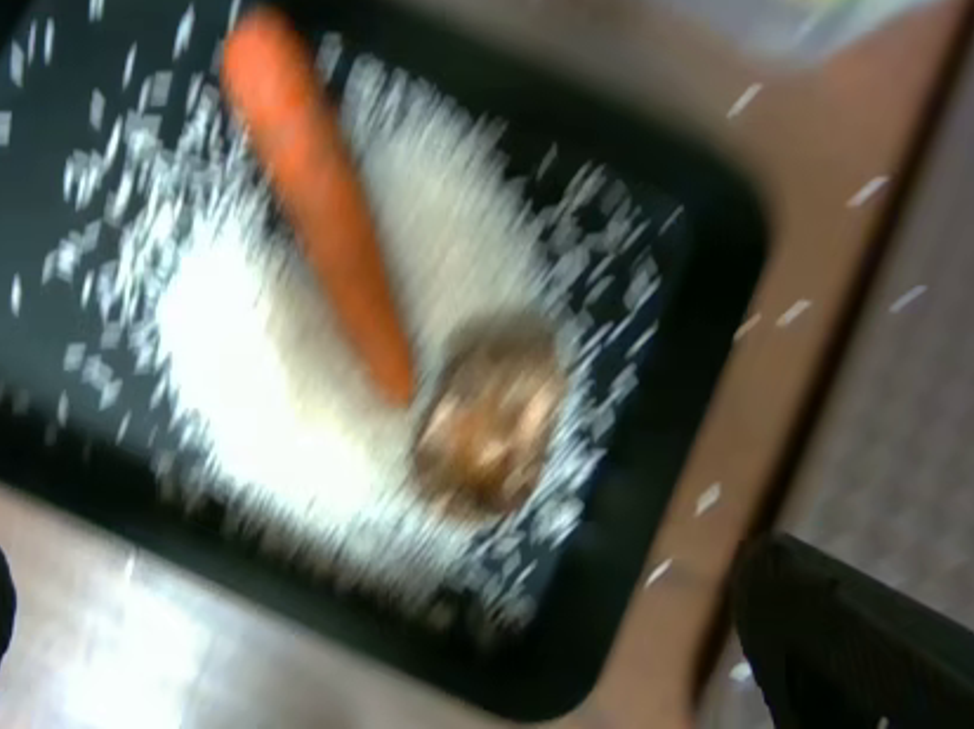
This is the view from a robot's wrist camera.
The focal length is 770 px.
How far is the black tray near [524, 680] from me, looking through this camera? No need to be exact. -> roughly 25 cm
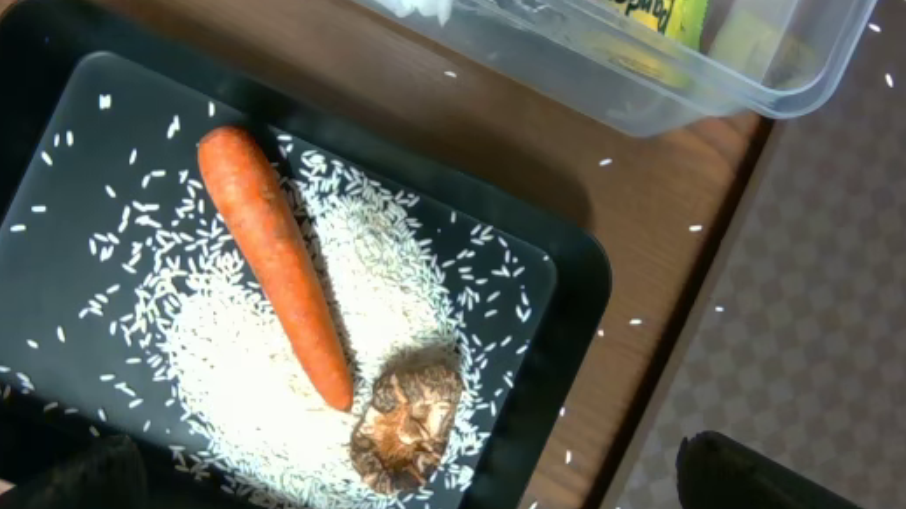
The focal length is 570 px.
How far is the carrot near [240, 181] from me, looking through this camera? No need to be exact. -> roughly 24 cm
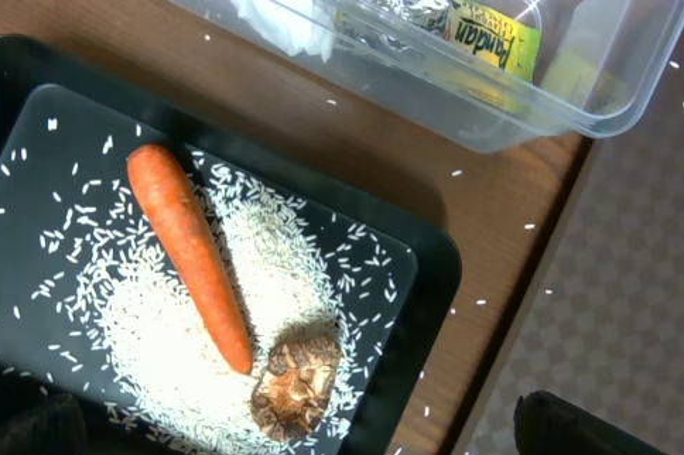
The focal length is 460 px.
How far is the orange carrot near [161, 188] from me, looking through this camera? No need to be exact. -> roughly 24 cm
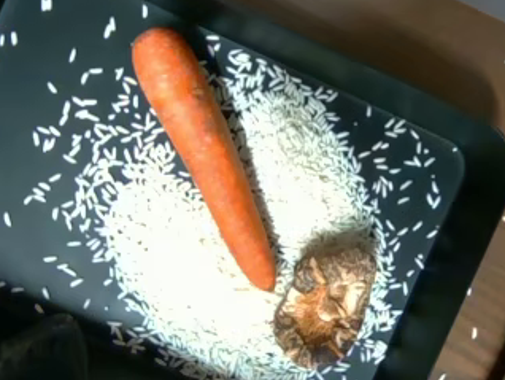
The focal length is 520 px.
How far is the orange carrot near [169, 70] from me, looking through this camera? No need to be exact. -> roughly 23 cm
